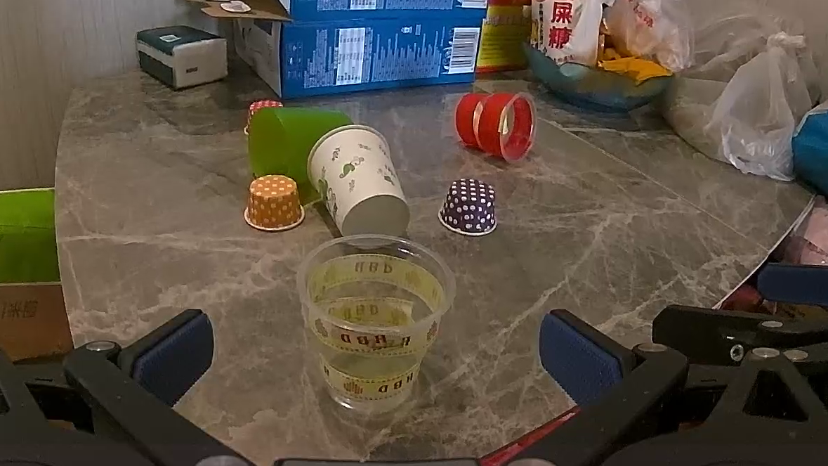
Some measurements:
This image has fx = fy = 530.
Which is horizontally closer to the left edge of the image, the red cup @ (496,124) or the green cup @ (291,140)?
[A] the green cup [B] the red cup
A
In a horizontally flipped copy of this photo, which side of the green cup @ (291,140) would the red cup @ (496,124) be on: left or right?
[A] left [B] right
A
